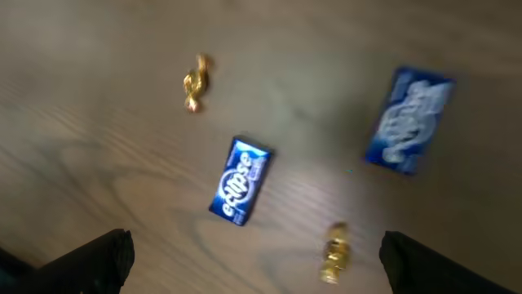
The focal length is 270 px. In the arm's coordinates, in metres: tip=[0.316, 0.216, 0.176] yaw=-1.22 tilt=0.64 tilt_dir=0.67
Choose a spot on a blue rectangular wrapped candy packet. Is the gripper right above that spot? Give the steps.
Blue rectangular wrapped candy packet: at (241, 180)
Where the gripper would land: (316, 178)
Error right in the image ≈ -0.079 m
Error up in the image ≈ -0.002 m
Image right, in the arm's axes = (cos(yaw), sin(yaw)) = (cos(-1.22), sin(-1.22)) = (0.344, -0.939)
Image up, in the arm's axes = (-sin(yaw), cos(yaw)) = (0.939, 0.344)
Move = error right · image right + error up · image up = -0.079 · (0.344, -0.939) + (-0.002) · (0.939, 0.344) = (-0.029, 0.073) m
Goal = tip + move = (0.316, 0.216) + (-0.029, 0.073) = (0.287, 0.289) m
Distance to move = √((-0.029)² + 0.073²) = 0.079 m
Lined up (within 0.02 m)? 0.079 ≥ 0.02, so no
